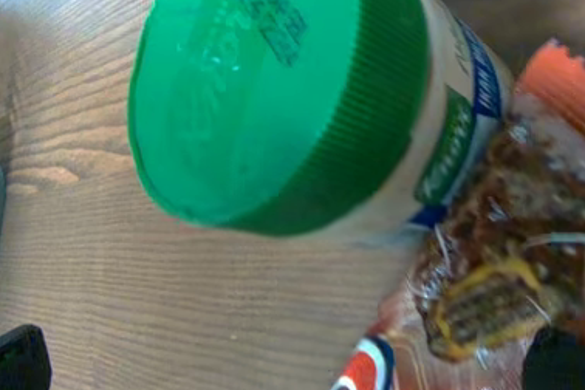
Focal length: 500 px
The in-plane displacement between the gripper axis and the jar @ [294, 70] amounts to 0 cm right and 5 cm up.
